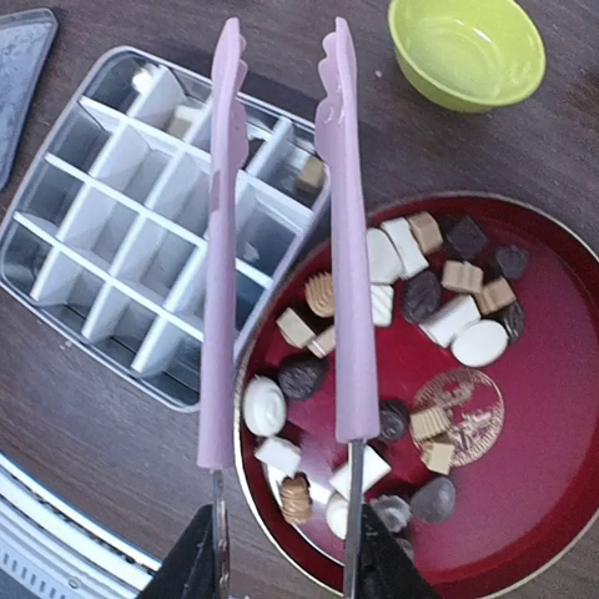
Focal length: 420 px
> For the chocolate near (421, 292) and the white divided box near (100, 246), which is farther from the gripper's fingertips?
the white divided box
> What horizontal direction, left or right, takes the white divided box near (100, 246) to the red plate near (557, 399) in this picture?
right
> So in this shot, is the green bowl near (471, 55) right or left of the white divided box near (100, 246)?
right
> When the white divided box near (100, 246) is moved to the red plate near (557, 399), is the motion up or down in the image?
down
